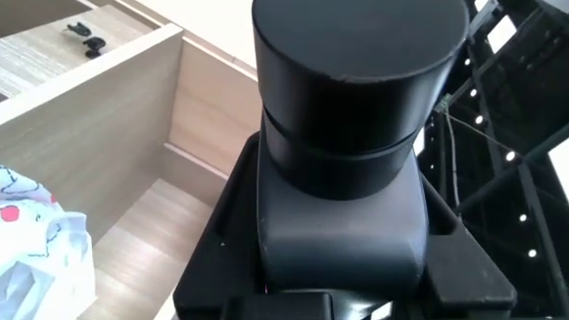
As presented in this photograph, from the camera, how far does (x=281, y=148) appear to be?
0.065 m

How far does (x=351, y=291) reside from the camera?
0.072 metres

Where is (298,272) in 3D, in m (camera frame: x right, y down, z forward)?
(0.003, 0.025, 0.070)

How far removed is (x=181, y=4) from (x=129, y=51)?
23.5cm

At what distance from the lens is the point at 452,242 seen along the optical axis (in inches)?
3.03

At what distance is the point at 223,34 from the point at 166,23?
0.109m

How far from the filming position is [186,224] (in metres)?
0.837

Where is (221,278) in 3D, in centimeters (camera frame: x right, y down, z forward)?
(-1.4, 2.7, 7.2)

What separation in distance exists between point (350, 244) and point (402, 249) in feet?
0.038

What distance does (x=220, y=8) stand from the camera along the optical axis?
71.9 centimetres

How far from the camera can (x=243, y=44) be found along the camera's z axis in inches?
25.87

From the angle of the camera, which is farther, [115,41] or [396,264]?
[115,41]

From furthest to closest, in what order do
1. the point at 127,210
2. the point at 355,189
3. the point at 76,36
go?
the point at 127,210 > the point at 76,36 > the point at 355,189

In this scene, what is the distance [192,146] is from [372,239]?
0.808 metres

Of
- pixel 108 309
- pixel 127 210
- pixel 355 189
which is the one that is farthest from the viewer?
pixel 127 210

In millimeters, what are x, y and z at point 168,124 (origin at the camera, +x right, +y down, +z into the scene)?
(-286, -88, 795)

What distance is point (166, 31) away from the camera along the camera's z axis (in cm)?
59.1

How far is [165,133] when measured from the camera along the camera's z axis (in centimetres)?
80.0

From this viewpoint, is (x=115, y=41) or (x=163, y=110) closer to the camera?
(x=115, y=41)

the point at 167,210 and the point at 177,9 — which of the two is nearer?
the point at 177,9

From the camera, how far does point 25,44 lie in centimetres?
44.4

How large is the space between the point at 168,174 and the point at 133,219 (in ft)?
0.504

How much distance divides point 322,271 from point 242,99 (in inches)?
25.78
